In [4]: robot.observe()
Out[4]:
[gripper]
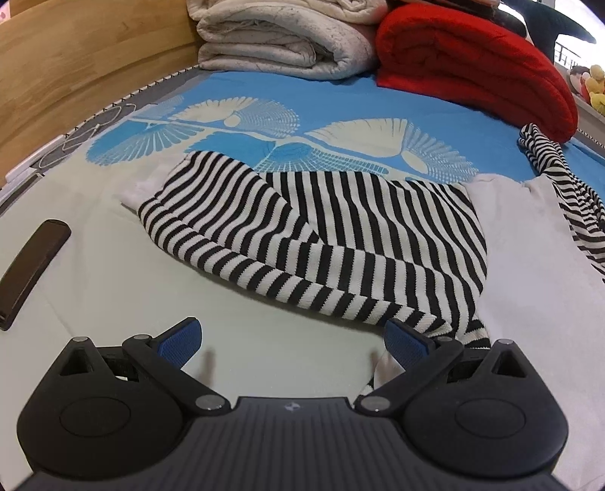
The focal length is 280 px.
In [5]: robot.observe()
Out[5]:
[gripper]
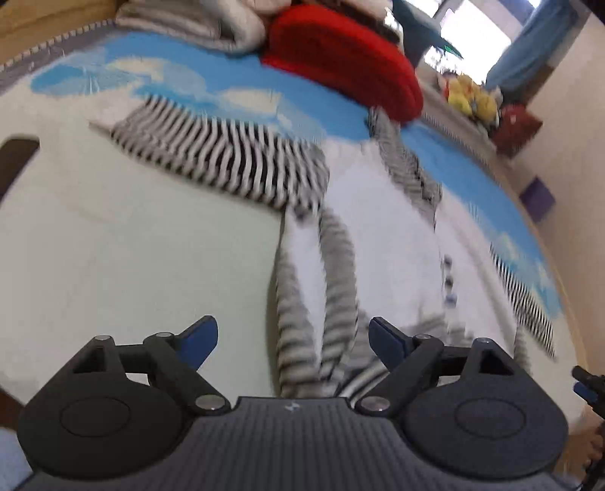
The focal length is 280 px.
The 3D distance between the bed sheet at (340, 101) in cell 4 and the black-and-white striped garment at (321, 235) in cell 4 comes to 39.5 cm.
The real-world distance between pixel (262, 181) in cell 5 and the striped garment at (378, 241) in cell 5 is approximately 19.4 cm.
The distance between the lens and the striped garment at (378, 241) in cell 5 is 41.5 cm.
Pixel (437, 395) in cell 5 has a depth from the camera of 5.8 cm.
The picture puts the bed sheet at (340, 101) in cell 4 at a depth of 50.4 cm.
